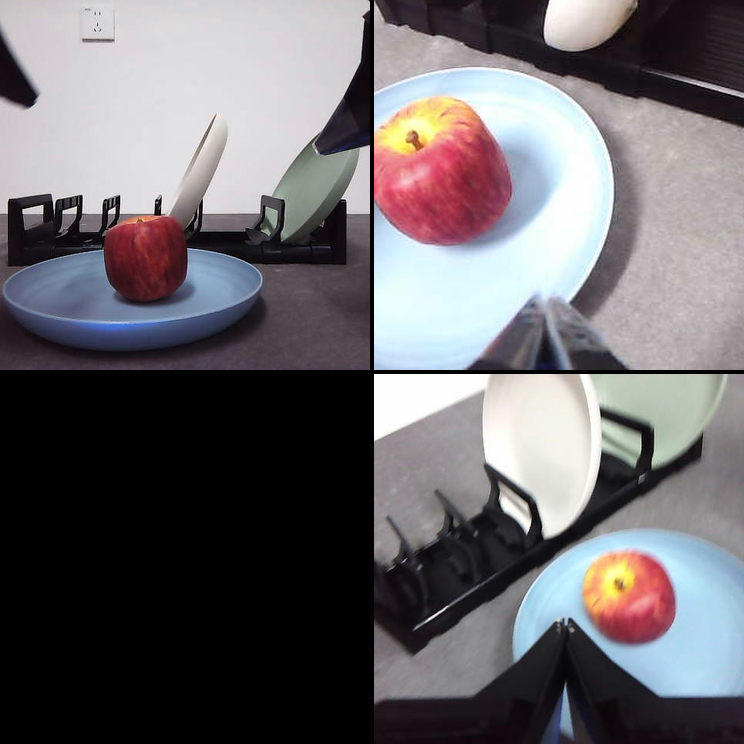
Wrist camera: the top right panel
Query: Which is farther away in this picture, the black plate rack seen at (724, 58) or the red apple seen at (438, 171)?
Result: The black plate rack.
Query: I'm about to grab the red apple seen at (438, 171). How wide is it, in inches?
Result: About 2.5 in.
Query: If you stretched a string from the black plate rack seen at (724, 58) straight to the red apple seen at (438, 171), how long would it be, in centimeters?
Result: About 19.8 cm.
